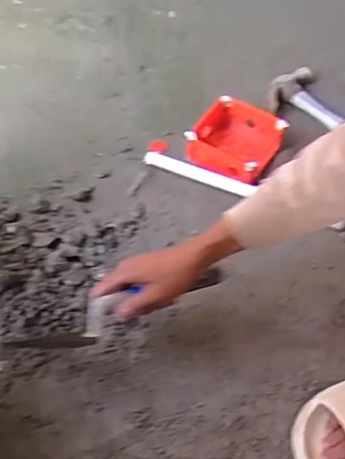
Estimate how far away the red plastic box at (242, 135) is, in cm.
85.2
